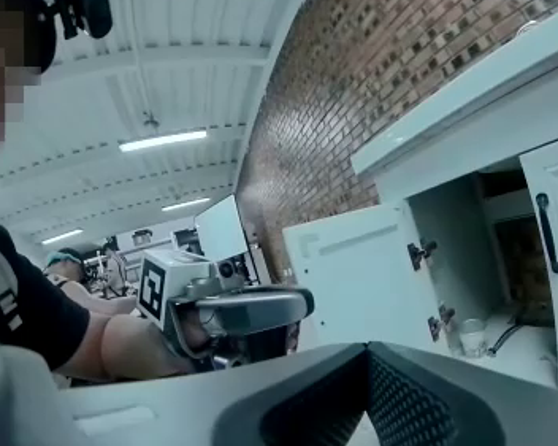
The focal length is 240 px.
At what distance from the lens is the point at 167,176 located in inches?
176.27

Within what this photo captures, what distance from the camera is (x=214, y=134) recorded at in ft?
12.45

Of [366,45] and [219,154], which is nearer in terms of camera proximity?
[366,45]

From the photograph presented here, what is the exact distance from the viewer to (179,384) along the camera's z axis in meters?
0.06

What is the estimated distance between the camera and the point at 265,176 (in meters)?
3.44

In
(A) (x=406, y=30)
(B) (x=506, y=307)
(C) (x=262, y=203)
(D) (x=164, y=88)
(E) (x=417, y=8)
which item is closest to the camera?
(B) (x=506, y=307)

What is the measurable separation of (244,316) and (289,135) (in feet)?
7.42

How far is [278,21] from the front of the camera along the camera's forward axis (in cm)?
206.2

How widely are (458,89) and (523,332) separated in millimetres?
628

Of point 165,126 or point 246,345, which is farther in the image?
point 165,126

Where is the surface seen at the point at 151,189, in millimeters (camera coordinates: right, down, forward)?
(-2429, -610, 4635)

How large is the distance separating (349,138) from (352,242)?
1.12m

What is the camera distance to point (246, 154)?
14.208 ft

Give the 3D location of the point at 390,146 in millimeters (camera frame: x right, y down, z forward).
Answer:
(215, -157, 431)

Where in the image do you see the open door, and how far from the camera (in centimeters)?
[357,276], 42.2 centimeters

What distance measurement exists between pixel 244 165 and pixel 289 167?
95.33 inches

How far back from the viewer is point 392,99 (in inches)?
37.92

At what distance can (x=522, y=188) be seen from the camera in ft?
1.56
